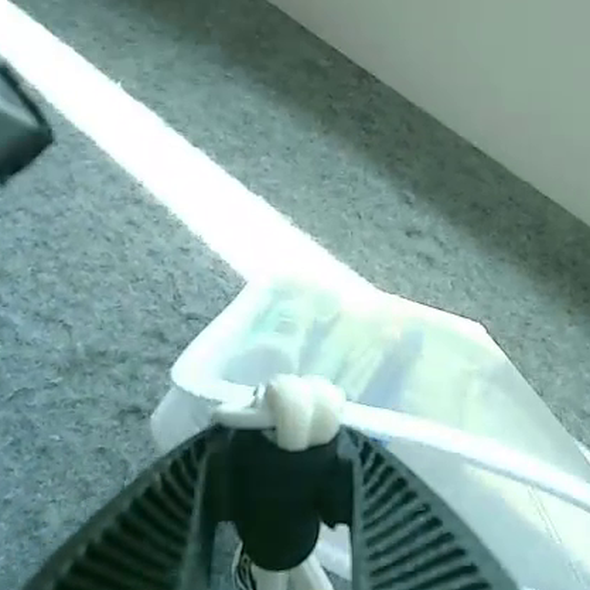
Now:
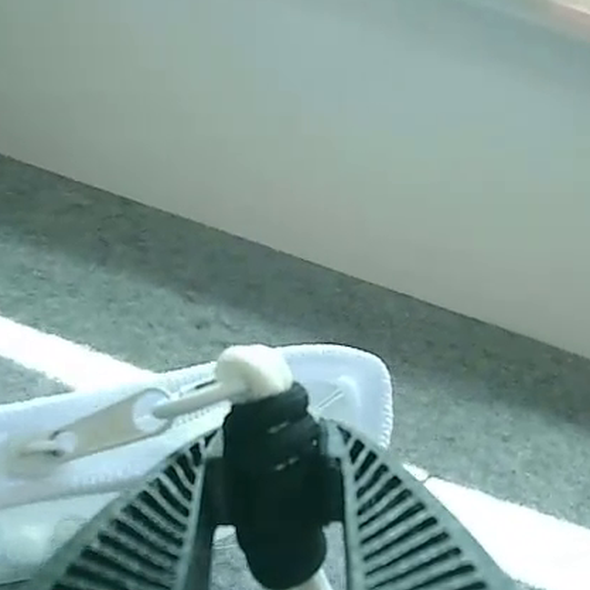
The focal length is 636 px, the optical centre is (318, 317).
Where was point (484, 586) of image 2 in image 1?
on the gripper
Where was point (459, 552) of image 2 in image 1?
on the gripper
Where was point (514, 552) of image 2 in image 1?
out of view
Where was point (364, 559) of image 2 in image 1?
on the gripper
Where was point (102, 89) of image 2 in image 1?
out of view
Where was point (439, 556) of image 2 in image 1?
on the gripper
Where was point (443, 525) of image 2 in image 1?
on the gripper
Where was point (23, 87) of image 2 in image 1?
out of view
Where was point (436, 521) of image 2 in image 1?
on the gripper
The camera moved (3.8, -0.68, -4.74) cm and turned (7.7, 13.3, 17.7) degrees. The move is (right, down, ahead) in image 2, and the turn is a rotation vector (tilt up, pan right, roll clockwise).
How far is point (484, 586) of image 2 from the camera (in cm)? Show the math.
Same point in image 1: it moves with the camera, so can't triangulate
Depth ≈ 8.3 cm
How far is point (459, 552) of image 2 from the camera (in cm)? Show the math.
Same point in image 1: it moves with the camera, so can't triangulate
Depth ≈ 9.0 cm
